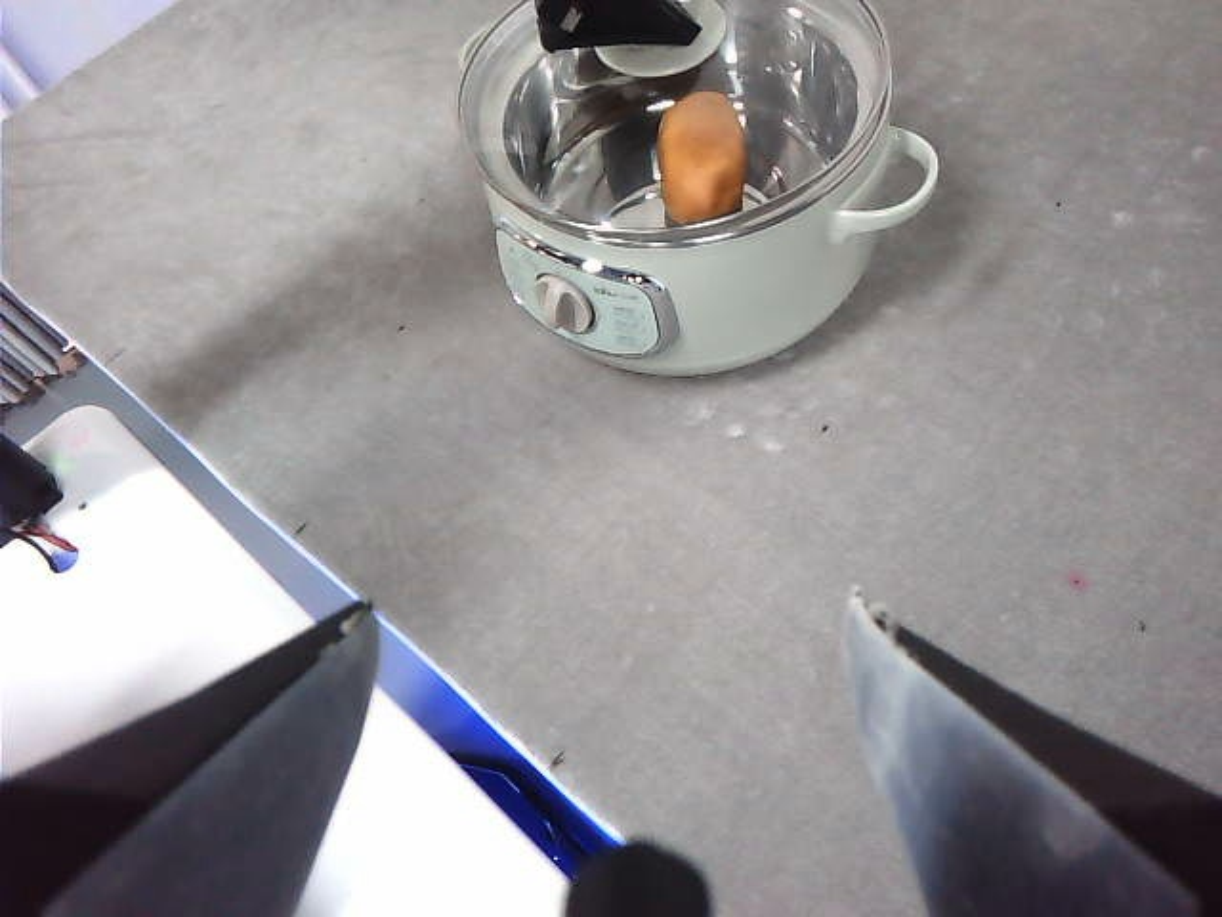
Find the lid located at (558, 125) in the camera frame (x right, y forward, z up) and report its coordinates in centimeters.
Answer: (-4.4, 55.7, 21.3)
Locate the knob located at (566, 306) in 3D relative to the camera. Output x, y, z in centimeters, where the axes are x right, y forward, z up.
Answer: (-3.4, 48.0, 8.3)
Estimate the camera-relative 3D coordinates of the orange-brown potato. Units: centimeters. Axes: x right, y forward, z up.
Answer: (4.4, 50.7, 18.4)
